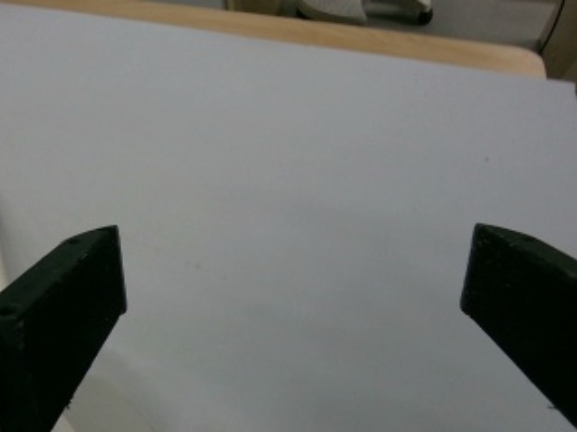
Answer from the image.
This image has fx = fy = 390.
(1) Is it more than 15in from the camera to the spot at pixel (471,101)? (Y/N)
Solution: N.
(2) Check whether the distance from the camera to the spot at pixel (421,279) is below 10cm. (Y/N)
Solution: N.
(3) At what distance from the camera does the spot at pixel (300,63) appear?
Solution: 31.9cm.
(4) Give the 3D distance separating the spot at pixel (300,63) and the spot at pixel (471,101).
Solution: 13.1cm.
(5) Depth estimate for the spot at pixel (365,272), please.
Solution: 18.7cm.
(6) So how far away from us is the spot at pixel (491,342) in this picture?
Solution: 16.7cm.
